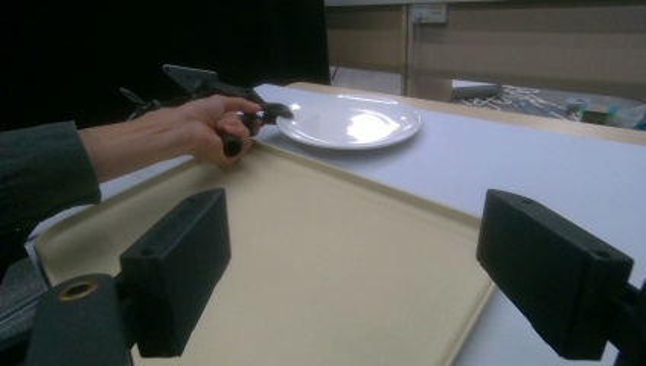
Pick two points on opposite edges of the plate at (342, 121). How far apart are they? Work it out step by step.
Real span ≈ 20.5 cm
Edge pixels: (278, 122), (419, 122)
Span in the image = 419 - 278 = 141 px
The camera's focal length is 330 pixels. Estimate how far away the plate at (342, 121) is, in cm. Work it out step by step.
Depth = focal length * real span / span in the image = 330 * 20.5 / 141 = 48.0 cm
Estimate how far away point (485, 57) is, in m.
1.04
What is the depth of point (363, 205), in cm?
33.2
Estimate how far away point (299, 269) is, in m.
0.27
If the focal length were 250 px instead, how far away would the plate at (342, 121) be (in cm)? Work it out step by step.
Depth = focal length * real span / span in the image = 250 * 20.5 / 141 = 36.3 cm
